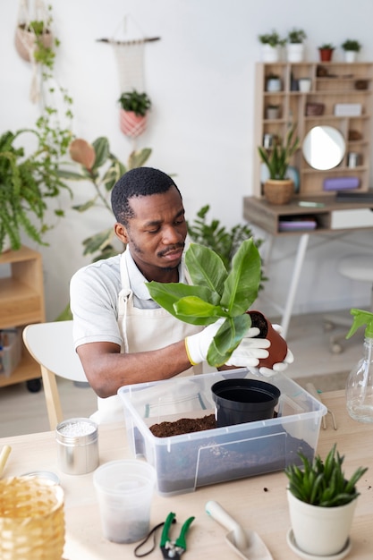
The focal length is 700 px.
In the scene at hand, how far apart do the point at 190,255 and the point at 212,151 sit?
2.77 m

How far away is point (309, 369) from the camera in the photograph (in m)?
3.56

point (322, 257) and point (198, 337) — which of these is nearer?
point (198, 337)

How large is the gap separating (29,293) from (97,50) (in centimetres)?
132

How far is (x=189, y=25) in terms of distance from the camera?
12.2ft

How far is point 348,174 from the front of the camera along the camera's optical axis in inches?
167

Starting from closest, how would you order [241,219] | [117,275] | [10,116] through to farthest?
[117,275] < [10,116] < [241,219]

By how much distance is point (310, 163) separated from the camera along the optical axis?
13.6ft

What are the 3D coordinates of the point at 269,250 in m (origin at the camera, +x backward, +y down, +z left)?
(-4.15, -0.18, -0.50)

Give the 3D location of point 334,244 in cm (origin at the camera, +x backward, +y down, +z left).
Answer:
(-442, -22, -94)

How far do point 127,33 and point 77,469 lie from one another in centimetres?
285

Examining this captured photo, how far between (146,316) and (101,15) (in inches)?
93.4

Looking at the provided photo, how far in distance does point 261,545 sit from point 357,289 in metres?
3.66

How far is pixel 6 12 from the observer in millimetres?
3340

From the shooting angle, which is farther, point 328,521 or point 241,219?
point 241,219

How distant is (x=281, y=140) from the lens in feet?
13.4

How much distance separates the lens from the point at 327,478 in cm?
102

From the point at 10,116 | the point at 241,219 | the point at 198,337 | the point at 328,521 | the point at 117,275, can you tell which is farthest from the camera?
the point at 241,219

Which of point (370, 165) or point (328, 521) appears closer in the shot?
point (328, 521)

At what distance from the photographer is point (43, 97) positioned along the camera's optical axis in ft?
11.6

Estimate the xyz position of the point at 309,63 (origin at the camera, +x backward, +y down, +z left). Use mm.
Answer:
(-3930, -1225, -692)

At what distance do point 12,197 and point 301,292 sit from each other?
208cm

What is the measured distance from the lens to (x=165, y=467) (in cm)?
120
